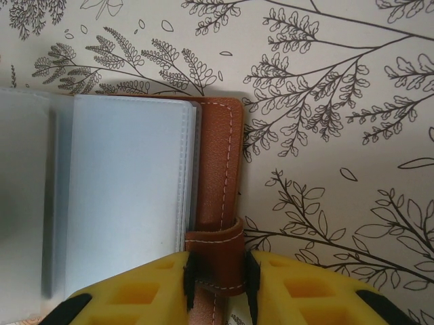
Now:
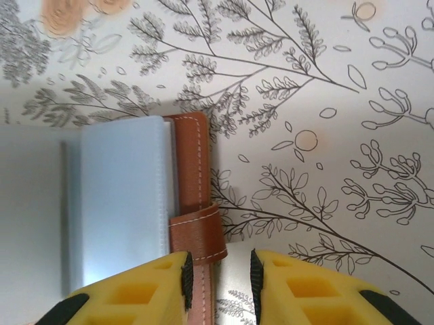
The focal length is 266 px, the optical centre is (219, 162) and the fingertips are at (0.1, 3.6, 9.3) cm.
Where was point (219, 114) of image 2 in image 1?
[314, 102]
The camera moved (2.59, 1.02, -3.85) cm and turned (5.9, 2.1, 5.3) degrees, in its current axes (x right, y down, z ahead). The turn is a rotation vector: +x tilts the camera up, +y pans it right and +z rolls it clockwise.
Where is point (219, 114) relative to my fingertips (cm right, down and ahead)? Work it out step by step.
In image 1: (314, 102)
Lens distortion: small
Corrected for the turn = (314, 102) rotated by (-5.9, -2.1, -5.3) degrees = (297, 123)
Shift in x = 297 - 219 = 78 px
Pixels from centre = 297 - 219 = 78 px
Depth = (focal length · move right - pixels from centre · move ahead) / shift = (266 · 2.59 - 78 · (-3.85)) / 78 = (688.94 - (-300.3)) / 78 = 989.24 / 78 = 12.7 cm
Right of the camera = (x - centre x) · depth / focal length = (219 - 219) · 12.7 / 266 = 0.0 cm
Down from the camera = (y - centre y) · depth / focal length = (114 - 162) · 12.7 / 266 = -2.3 cm
From the fingertips = (right, down, depth) - fingertips = (0.0, -2.3, 12.7) - (0.1, 3.6, 9.3) = (-0.1, -5.9, 3.4) cm
Is that point where the fingertips would close? no
